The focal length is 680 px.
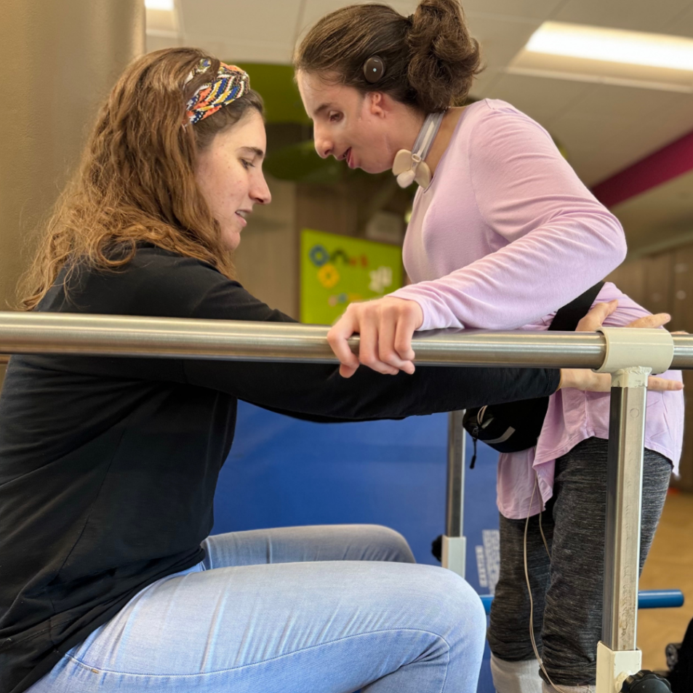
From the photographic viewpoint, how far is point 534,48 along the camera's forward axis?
4.09 meters

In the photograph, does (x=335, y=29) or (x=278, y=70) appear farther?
(x=278, y=70)

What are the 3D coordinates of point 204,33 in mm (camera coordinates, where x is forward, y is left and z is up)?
(3949, 825, 1824)

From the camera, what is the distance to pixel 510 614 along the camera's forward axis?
3.76 ft

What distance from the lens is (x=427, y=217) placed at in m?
0.99

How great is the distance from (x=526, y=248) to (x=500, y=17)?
343 centimetres

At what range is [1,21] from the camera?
3.75 ft

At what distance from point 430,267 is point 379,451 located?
98cm

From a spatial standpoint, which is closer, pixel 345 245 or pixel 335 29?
pixel 335 29

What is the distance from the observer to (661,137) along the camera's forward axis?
5549 millimetres

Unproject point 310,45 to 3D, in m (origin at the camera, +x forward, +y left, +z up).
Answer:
(1.04, 0.05, 0.46)

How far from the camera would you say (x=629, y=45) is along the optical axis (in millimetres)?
3998

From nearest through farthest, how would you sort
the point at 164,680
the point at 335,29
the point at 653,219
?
the point at 164,680
the point at 335,29
the point at 653,219

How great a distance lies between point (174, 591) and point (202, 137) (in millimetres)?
584

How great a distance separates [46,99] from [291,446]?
1064 mm

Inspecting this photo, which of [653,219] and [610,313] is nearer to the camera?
[610,313]

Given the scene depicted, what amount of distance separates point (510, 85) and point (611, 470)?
14.6 feet

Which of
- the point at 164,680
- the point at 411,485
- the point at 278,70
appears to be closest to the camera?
the point at 164,680

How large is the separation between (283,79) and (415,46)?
10.6ft

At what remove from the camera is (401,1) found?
3557 mm

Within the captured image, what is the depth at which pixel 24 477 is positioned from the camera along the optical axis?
74 cm

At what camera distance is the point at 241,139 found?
962mm

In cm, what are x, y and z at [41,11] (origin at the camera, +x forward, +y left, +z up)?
(117, 52, 57)
